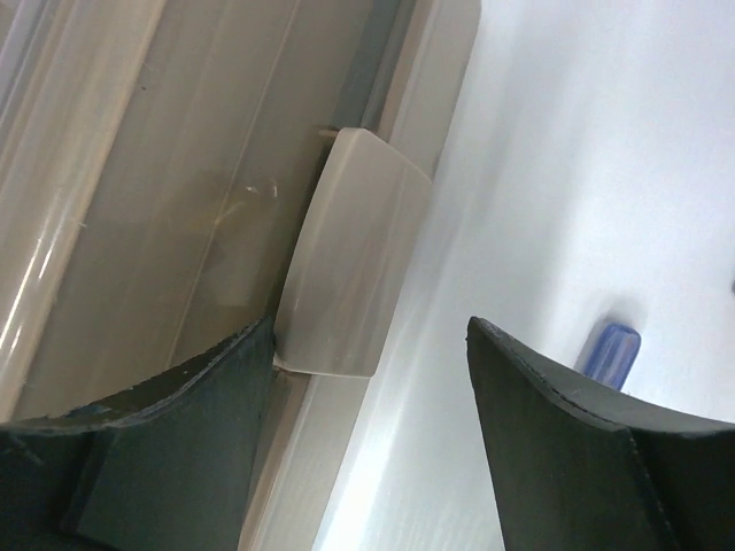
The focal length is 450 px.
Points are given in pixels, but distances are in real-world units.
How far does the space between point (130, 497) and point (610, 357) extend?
0.216 m

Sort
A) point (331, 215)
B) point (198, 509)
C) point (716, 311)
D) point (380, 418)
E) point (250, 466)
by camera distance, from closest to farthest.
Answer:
point (198, 509)
point (250, 466)
point (331, 215)
point (716, 311)
point (380, 418)

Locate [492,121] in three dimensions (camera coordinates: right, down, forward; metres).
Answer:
(0.073, -0.097, 0.274)

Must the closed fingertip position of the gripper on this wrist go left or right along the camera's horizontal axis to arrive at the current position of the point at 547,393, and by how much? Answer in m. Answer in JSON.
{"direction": "right", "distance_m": 0.035}

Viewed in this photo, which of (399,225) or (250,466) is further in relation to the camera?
(399,225)

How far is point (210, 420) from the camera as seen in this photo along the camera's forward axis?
0.304 ft

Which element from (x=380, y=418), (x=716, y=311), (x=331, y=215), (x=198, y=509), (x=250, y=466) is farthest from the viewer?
(x=380, y=418)

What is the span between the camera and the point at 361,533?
0.844 ft

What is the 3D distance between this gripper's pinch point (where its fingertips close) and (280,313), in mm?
30

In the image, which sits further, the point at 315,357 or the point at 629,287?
the point at 629,287

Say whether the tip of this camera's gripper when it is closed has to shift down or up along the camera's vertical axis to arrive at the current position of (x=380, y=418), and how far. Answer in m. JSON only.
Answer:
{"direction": "down", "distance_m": 0.066}

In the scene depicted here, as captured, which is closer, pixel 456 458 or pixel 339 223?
pixel 339 223

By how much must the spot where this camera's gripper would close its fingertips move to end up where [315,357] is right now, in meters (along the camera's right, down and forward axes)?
(-0.019, 0.011, 0.010)

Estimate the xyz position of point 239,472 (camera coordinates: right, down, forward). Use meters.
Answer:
(-0.034, 0.049, 0.113)

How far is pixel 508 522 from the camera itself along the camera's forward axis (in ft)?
0.352

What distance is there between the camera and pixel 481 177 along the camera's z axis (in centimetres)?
27.0

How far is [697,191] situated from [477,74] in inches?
5.64

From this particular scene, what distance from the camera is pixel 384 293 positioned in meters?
0.181

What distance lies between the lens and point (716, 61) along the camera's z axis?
0.763 feet

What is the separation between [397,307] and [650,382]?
13.8 cm

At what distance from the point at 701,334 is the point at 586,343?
51mm

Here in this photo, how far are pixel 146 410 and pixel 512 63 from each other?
0.928 ft

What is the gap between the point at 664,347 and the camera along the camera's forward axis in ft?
0.713

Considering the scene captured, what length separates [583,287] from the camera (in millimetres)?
237

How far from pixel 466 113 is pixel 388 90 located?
0.113 metres

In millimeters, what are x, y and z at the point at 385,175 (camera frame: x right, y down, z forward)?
(5, -38, 165)

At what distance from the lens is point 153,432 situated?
69 mm
